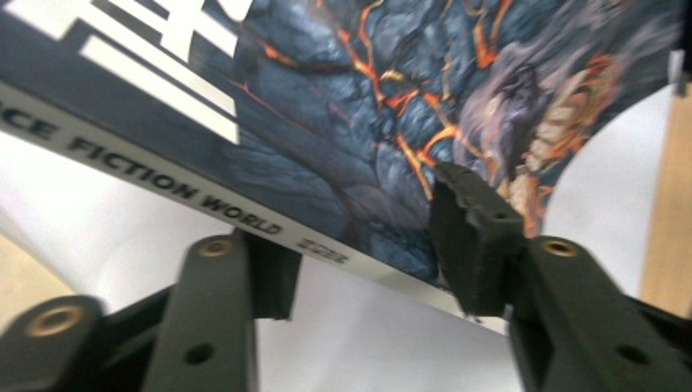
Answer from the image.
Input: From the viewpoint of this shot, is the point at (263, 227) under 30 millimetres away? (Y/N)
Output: N.
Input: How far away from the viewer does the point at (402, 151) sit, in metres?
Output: 0.119 metres.
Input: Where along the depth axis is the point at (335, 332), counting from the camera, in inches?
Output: 7.1 inches.
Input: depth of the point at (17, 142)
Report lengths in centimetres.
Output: 20.7 centimetres.
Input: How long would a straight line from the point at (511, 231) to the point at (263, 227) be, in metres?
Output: 0.052 metres.
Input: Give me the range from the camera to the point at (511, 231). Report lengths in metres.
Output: 0.075 metres.
